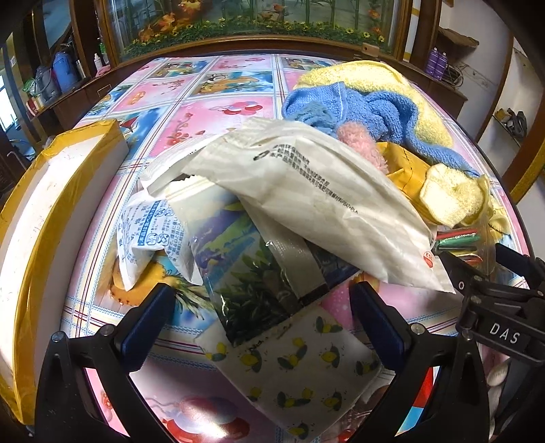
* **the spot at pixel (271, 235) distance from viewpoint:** 3.6 inches
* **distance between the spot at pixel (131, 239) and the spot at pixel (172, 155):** 2.5 inches
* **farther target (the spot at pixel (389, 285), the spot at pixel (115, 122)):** The spot at pixel (115, 122)
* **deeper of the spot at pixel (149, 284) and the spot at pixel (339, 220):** The spot at pixel (149, 284)
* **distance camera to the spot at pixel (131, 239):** 3.9 inches
